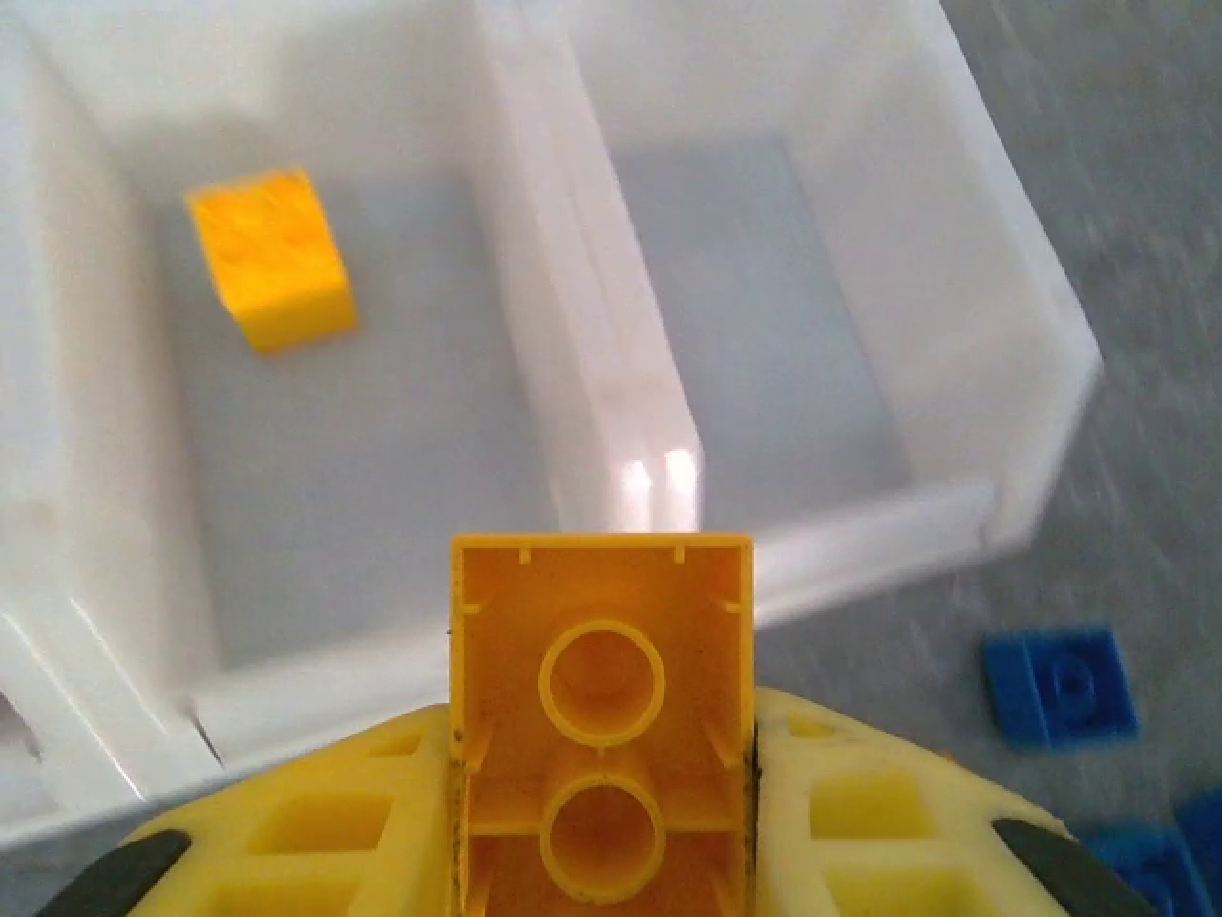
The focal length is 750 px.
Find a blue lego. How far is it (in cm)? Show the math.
Pixel: (1058, 686)
Endpoints: (1051, 631), (1069, 746)
Size in the image = sqrt((1069 - 1051)^2 + (746 - 631)^2) = 116 px
Actual size: about 3.3 cm
Distance from the camera = focal length * actual size / size in the image = 750 * 3.3 / 116 = 21.3 cm
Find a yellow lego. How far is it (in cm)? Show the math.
Pixel: (264, 234)
Endpoints: (247, 180), (301, 343)
Size in the image = sqrt((301 - 247)^2 + (343 - 180)^2) = 172 px
Actual size: about 4.8 cm
Distance from the camera = focal length * actual size / size in the image = 750 * 4.8 / 172 = 20.9 cm
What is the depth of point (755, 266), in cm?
26.7
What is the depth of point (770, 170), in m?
0.279
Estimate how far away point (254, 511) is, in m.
0.216
